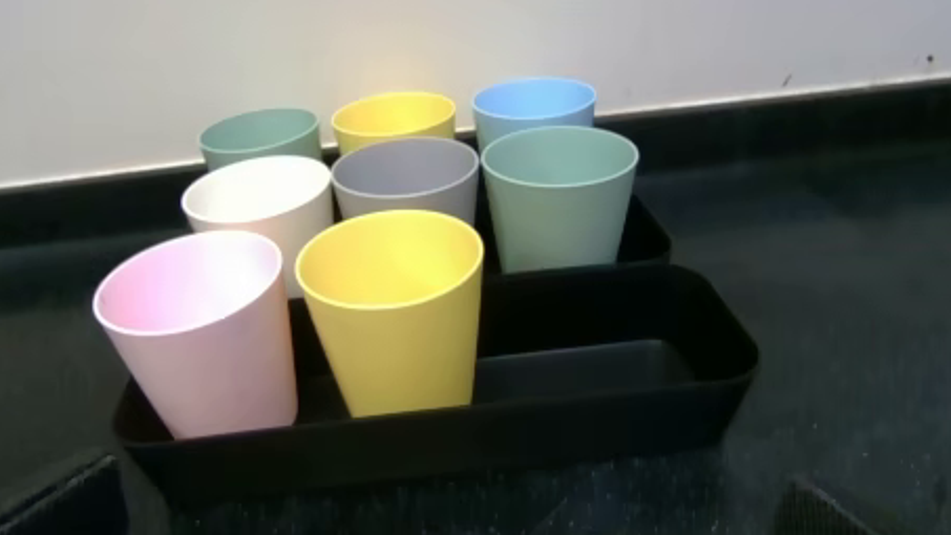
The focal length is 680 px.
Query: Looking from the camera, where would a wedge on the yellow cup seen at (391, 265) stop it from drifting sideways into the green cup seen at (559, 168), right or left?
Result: right
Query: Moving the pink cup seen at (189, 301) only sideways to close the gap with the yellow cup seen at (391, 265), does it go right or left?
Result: right
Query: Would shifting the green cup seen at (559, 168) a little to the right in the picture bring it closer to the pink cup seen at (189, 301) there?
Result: no
